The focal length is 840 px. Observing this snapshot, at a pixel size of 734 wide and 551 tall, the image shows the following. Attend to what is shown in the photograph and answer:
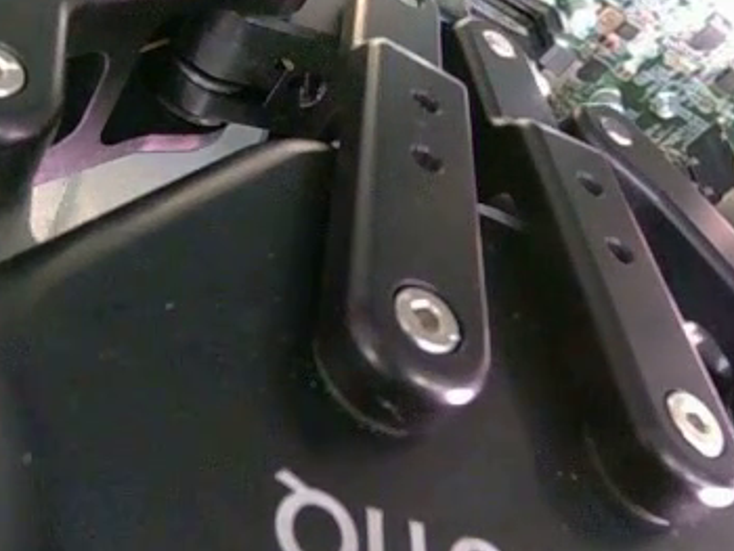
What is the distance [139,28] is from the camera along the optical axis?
0.09 meters

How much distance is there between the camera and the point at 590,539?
6.6 cm

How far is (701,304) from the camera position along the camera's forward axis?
0.10m

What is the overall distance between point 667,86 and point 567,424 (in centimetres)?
18.1

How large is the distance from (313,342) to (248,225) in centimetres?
1.3

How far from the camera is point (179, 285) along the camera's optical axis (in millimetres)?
64

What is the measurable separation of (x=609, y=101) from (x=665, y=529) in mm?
178

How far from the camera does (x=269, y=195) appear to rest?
77 mm

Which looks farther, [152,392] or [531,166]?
[531,166]

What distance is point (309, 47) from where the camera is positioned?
4.11 inches

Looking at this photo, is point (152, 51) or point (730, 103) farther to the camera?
point (730, 103)

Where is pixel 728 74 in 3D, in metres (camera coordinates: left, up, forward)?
(-0.096, 0.054, 0.226)

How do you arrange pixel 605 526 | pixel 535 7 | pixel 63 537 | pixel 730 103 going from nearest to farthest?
1. pixel 63 537
2. pixel 605 526
3. pixel 535 7
4. pixel 730 103

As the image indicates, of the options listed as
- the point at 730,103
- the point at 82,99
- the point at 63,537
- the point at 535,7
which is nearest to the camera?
the point at 63,537

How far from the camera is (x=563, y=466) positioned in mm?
70

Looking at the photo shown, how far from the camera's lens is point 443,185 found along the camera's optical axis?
0.08 m

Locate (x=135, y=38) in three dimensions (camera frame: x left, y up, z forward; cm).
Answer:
(2.6, 2.7, 9.1)

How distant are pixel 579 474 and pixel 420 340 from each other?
1.8 centimetres

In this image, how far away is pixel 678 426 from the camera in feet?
0.23

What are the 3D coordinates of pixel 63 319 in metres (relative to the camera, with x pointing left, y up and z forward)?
(0.021, -0.003, 0.057)

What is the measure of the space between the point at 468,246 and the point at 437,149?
14 millimetres

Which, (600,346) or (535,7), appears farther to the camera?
(535,7)
